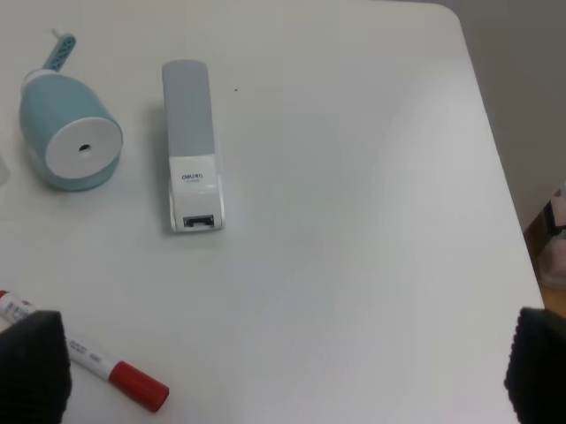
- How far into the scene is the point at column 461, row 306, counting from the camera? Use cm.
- Depth: 42.2cm.
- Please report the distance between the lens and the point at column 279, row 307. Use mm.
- About 408mm from the camera.
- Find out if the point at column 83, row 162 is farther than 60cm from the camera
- no
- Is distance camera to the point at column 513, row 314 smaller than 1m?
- yes
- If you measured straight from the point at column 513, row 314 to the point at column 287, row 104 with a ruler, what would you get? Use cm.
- Around 27.9cm, point to point.
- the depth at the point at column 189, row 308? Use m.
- 0.403m, roughly.
